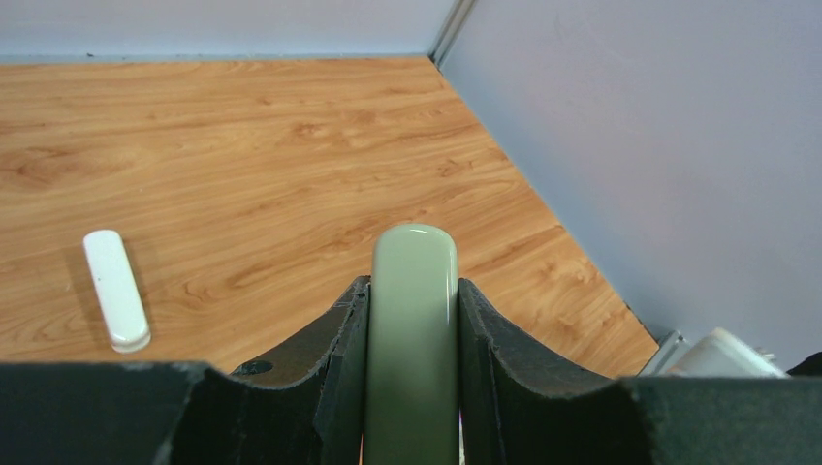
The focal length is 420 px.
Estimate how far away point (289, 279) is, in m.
0.471
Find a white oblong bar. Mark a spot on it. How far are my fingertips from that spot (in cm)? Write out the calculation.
Where the fingertips would meet: at (414, 285), depth: about 14.9 cm
White oblong bar: at (115, 286), depth: about 35.0 cm
Forward = object depth - fingertip depth = 35.0 - 14.9 = 20.1 cm
Right of the fingertips: about -25.4 cm
Down from the fingertips: about 2.5 cm
Distance = sqrt(forward^2 + right^2 + down^2) = sqrt(20.1^2 + (-25.4)^2 + 2.5^2) = 32.5 cm
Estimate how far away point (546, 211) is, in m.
0.759
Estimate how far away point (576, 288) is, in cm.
67.7
